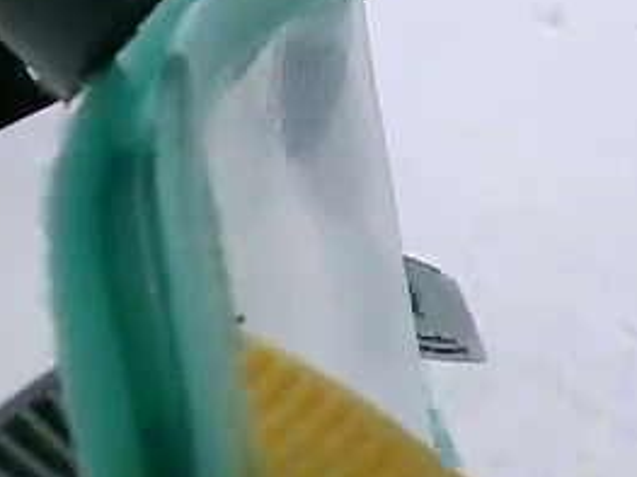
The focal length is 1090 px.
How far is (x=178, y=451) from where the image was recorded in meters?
0.108

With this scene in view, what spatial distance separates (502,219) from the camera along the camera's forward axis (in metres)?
0.459

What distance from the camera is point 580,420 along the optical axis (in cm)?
37.4

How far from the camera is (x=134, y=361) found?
10.8 cm

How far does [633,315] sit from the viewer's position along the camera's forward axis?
406 mm

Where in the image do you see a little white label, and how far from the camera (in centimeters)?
(442, 313), 42.2 centimeters

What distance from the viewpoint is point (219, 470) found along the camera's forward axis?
10.9 cm

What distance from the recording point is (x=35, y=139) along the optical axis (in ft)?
1.776

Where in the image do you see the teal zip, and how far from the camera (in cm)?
(136, 337), 10.9 cm

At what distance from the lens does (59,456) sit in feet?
0.355
